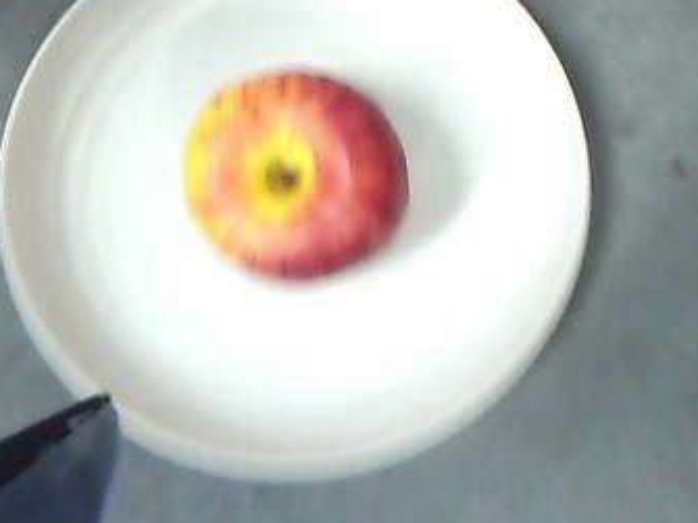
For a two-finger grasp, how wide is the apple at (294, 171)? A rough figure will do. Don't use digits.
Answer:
Seven centimetres.
